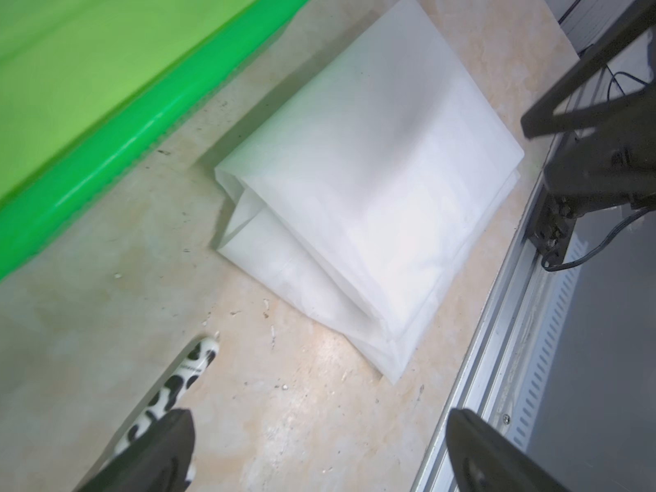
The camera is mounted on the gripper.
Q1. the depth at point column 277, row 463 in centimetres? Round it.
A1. About 20 centimeters

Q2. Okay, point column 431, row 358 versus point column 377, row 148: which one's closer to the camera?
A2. Point column 377, row 148

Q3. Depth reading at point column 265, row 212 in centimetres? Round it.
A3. About 21 centimeters

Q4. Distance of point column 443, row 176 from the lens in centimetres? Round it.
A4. About 26 centimeters

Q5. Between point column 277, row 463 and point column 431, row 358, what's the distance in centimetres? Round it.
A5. About 17 centimeters

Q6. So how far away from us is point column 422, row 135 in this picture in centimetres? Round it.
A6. About 25 centimeters

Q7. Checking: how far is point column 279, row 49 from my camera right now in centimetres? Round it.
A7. About 25 centimeters

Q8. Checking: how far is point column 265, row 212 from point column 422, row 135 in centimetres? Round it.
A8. About 15 centimeters

